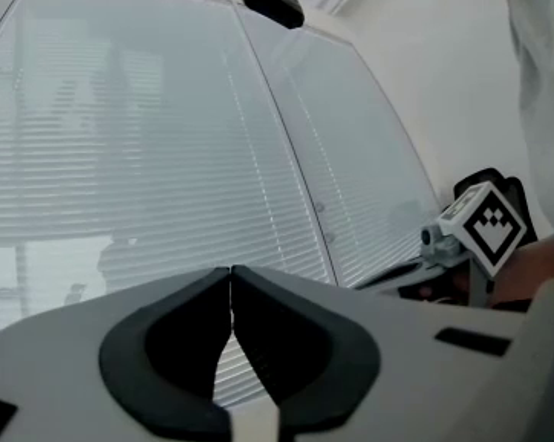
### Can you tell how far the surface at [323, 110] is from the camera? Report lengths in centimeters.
102.6 centimeters

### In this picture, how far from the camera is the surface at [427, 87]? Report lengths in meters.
1.388 meters

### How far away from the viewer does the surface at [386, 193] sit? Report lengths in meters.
1.131 meters

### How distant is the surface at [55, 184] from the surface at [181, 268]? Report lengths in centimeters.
38.0 centimeters

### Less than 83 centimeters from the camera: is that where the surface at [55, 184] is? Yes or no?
Yes

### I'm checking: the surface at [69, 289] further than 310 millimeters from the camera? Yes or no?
Yes

